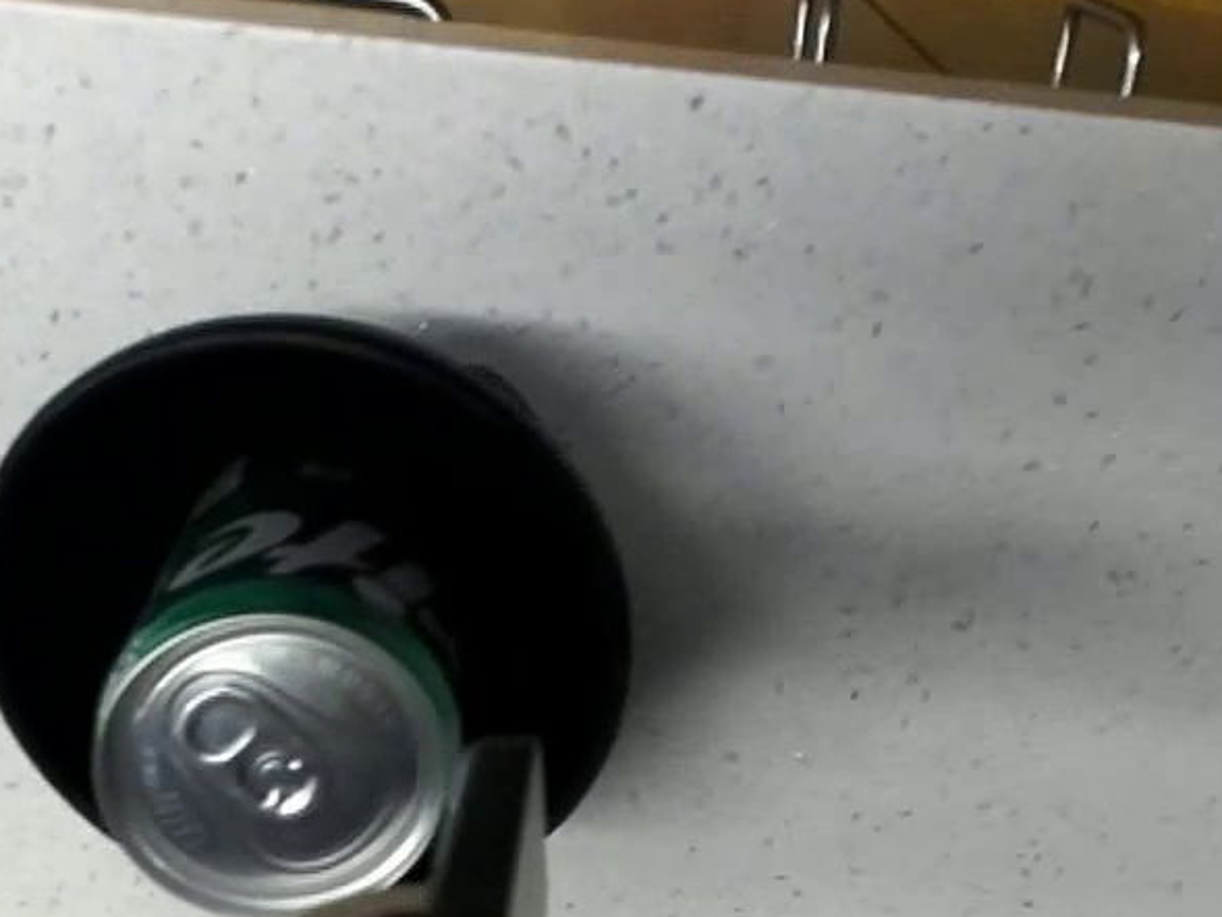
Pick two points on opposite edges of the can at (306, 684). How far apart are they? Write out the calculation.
Physical size ≈ 7.1 cm
Edges: (198, 901), (389, 519)
Apparent size = √((389 − 198)² + (901 − 519)²) = 427 px
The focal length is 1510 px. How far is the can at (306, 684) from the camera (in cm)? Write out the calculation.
Distance from the camera = focal length × physical size ÷ apparent size = 1510 × 7.1 ÷ 427 = 25.1 cm
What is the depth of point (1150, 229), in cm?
30.4
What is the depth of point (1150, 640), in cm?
34.7
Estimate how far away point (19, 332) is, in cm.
31.7
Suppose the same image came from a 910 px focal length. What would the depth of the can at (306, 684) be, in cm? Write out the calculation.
Distance from the camera = focal length × physical size ÷ apparent size = 910 × 7.1 ÷ 427 = 15.1 cm
